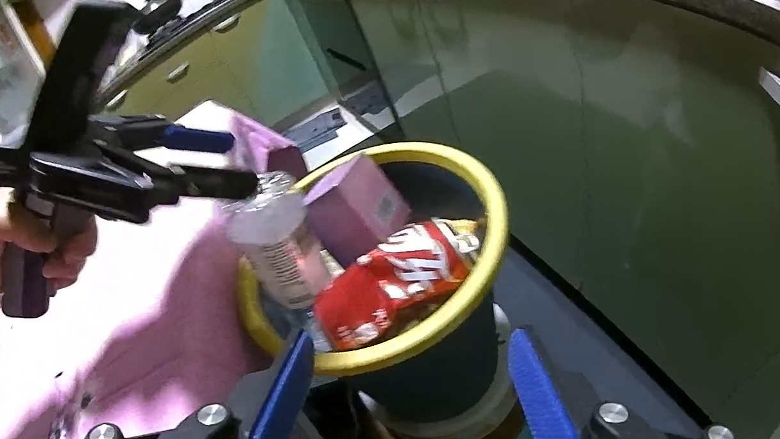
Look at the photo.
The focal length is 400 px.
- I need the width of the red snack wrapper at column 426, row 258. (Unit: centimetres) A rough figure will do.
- I'd say 5 cm.
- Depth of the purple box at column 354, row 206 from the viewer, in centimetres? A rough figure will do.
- The camera is 32 cm from the purple box at column 354, row 206.
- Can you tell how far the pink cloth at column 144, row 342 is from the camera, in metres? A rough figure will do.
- Roughly 0.25 m from the viewpoint.
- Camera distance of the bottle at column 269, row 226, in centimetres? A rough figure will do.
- Roughly 26 cm.
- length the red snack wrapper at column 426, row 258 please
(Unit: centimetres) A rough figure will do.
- Approximately 13 cm.
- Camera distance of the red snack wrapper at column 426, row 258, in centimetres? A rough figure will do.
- That's 26 cm.
